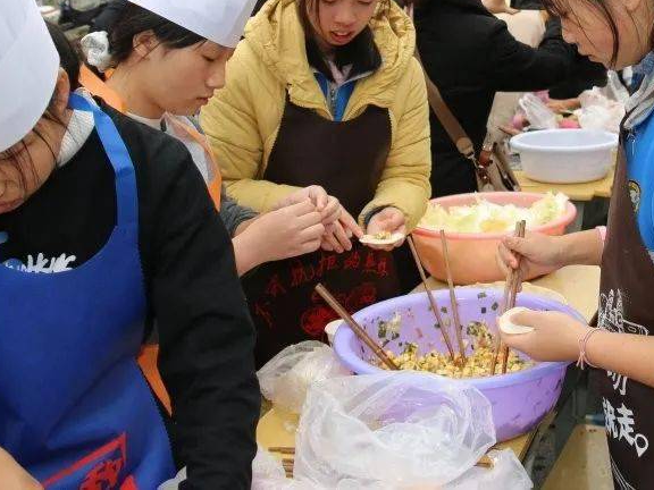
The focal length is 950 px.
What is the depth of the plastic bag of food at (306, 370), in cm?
192.5
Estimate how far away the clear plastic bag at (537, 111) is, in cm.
493.0
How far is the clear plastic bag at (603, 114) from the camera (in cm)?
475.8
